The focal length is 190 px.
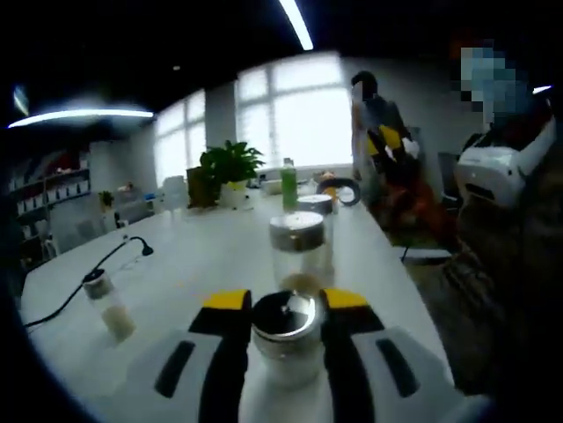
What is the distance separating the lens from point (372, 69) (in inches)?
72.48

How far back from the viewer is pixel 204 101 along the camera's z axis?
2705 mm

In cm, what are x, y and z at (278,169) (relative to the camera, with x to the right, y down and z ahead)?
(-11.3, -57.0, 261.3)

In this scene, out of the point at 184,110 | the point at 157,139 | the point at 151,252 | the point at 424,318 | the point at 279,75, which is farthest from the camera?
the point at 157,139

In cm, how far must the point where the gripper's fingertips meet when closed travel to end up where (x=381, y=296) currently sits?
16.9

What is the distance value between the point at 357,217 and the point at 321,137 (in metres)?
2.07

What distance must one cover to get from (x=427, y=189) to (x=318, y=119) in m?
2.34

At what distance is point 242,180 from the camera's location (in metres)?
0.98

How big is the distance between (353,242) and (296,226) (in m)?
0.27

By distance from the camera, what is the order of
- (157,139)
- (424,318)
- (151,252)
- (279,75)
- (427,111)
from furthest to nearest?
(157,139) > (279,75) > (427,111) > (151,252) > (424,318)

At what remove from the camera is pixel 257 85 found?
2.39 metres

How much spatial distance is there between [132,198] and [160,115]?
8.550 feet

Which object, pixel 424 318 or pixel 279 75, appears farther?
pixel 279 75

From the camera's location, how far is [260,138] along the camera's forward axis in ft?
8.53

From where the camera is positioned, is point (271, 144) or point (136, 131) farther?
point (136, 131)

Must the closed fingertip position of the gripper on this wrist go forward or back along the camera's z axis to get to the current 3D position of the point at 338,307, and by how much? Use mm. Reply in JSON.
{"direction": "back", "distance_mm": 36}

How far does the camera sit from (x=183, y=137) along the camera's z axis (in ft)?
9.94

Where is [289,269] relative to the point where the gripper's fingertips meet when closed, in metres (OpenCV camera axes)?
(0.006, 0.005, 0.041)

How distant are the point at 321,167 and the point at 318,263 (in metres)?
2.40

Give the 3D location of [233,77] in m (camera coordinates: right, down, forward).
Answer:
(-0.885, -2.200, 2.423)

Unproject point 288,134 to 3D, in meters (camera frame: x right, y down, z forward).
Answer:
(0.026, -1.065, 2.474)

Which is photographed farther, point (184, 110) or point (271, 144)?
point (184, 110)

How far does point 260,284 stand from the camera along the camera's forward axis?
0.894ft

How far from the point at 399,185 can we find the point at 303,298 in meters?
0.30

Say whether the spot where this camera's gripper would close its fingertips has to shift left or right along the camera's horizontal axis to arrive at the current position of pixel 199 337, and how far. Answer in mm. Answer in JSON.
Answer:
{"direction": "left", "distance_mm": 36}

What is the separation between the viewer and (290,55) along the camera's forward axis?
2.10 m

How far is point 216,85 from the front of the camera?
2.56 metres
